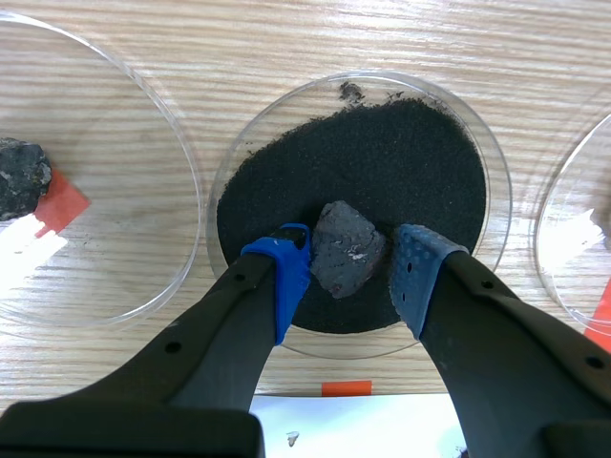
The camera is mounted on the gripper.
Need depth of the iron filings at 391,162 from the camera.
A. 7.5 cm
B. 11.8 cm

B. 11.8 cm

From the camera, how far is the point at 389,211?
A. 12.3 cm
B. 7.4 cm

A. 12.3 cm

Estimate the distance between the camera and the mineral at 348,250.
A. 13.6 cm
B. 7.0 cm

A. 13.6 cm

